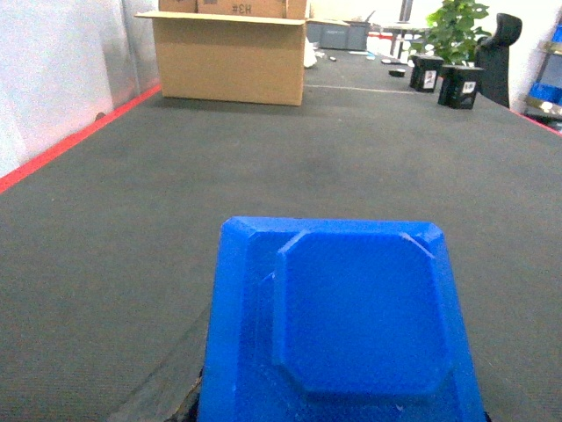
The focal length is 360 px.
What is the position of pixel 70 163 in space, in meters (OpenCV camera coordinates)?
(-0.431, -0.112, 0.697)

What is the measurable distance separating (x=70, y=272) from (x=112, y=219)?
125 millimetres

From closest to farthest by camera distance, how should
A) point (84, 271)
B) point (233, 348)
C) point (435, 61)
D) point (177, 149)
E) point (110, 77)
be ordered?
point (233, 348) → point (84, 271) → point (177, 149) → point (110, 77) → point (435, 61)

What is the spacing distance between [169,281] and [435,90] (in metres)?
1.517

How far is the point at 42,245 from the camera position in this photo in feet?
1.519

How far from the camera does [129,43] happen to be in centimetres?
111.2

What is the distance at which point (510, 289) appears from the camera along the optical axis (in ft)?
1.425

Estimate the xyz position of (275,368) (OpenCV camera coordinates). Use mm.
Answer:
(-2, 25, 60)

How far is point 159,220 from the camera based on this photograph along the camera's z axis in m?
0.531

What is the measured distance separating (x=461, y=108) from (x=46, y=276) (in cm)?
132.4

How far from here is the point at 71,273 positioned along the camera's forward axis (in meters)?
0.419

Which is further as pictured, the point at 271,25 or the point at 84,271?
the point at 271,25

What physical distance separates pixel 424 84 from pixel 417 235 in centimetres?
163.8

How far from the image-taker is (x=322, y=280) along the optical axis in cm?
6.5

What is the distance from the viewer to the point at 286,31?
103.9 cm

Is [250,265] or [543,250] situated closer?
[250,265]

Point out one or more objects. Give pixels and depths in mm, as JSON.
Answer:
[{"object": "chunky blue plastic block", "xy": [351, 326], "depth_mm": 63}, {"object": "dark grey ribbed counter", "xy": [264, 149], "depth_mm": 806}]

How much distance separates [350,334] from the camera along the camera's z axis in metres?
0.063
